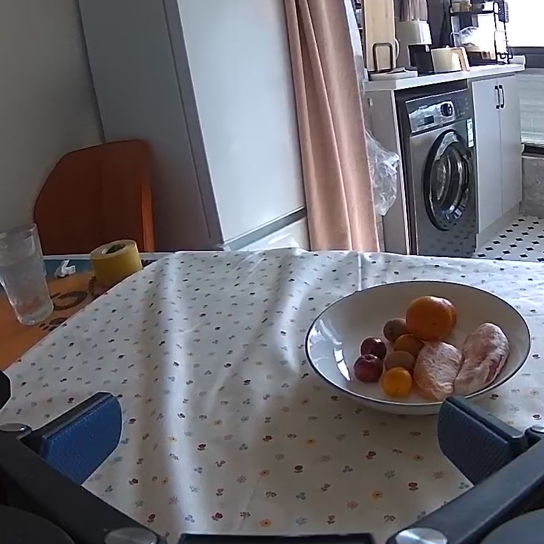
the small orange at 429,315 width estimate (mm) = 47
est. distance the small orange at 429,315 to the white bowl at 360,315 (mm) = 87
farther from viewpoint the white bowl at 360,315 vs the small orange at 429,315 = white bowl
